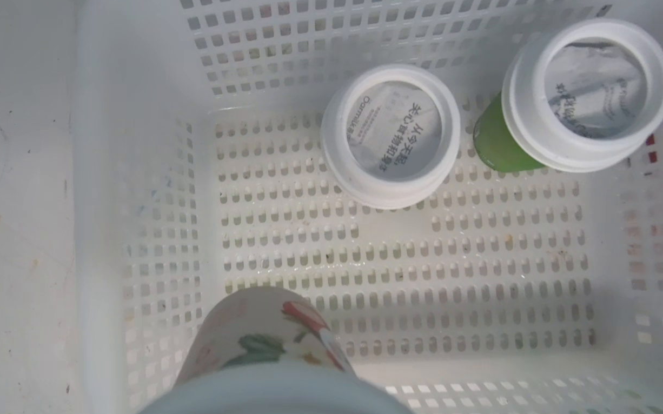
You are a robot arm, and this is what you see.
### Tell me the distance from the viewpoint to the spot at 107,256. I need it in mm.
166 mm.

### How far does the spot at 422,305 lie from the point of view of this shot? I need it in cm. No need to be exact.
27 cm.

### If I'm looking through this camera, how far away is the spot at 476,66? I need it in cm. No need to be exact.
28 cm.

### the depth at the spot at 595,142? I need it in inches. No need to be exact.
8 in.

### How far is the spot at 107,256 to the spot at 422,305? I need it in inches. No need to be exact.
8 in.

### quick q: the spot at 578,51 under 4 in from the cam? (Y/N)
N.

